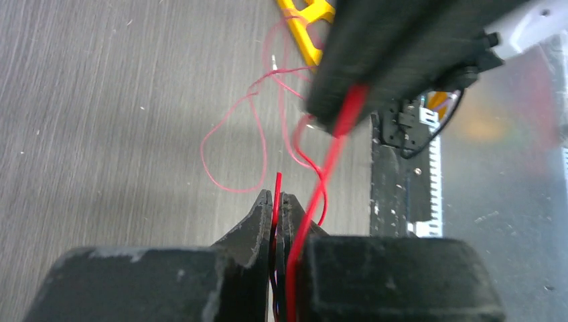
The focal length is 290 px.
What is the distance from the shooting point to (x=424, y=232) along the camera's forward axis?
0.411m

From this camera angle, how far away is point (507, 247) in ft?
1.552

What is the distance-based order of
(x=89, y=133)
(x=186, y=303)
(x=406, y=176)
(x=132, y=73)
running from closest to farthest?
(x=186, y=303), (x=89, y=133), (x=132, y=73), (x=406, y=176)

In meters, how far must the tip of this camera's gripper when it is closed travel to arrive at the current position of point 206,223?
0.181

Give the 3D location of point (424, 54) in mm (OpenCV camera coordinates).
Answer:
(30, -23, 62)

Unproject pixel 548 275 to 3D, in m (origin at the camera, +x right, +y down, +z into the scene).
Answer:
(0.462, 0.198, 0.501)

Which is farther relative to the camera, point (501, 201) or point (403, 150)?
point (501, 201)

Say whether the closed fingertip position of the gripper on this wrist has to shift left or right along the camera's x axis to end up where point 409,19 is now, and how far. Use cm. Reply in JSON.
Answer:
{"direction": "right", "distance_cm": 2.9}

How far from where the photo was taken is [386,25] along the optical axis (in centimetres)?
6.1

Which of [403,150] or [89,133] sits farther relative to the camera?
[403,150]

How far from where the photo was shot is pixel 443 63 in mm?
63

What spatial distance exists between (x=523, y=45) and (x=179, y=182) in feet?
1.220

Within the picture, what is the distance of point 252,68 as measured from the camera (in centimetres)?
35.4

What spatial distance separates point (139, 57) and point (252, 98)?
12.9 centimetres

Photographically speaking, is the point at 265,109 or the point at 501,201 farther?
the point at 501,201

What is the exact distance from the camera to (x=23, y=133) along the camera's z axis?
0.259m

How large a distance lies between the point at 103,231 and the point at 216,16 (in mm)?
267

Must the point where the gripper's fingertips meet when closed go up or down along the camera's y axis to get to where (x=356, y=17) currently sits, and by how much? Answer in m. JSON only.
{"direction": "up", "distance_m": 0.051}

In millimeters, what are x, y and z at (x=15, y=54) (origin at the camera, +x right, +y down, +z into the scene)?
(-248, -99, 266)

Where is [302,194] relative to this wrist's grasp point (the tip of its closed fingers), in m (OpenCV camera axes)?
(0.026, 0.022, 0.203)

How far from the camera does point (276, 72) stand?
0.365 meters

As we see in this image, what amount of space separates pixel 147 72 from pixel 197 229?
17.5 centimetres

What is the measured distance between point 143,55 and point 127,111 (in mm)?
65

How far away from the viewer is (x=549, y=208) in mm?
534

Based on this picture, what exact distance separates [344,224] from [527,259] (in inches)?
14.50

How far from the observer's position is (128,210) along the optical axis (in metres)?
0.280

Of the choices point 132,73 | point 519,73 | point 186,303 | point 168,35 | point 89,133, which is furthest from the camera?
point 519,73
